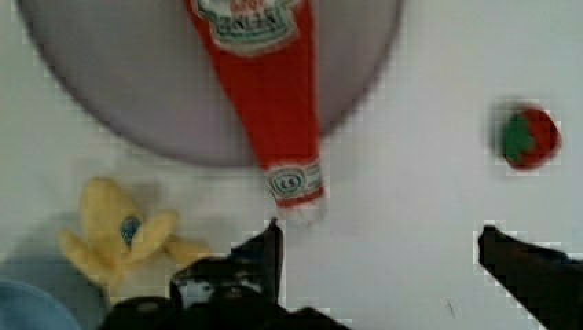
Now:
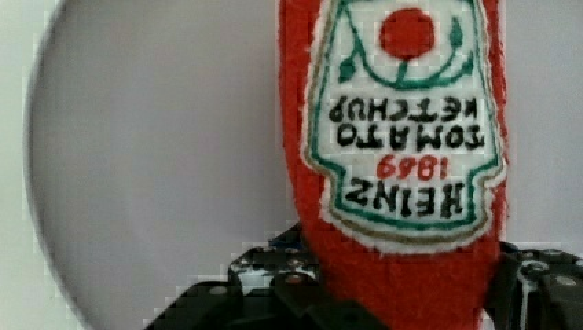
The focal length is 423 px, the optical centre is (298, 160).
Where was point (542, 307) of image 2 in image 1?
on the gripper
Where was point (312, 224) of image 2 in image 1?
moved
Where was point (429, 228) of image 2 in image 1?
out of view
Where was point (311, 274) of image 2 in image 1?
on the gripper
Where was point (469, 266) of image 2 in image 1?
moved
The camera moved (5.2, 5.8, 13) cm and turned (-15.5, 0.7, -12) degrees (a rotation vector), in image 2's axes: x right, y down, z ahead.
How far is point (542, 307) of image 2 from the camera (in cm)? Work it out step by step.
In image 1: it moves with the camera, so can't triangulate
Depth by eye ~ 10.5 cm
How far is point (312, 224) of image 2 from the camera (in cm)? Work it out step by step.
In image 1: it moved, so can't triangulate
Depth by eye ~ 12.3 cm
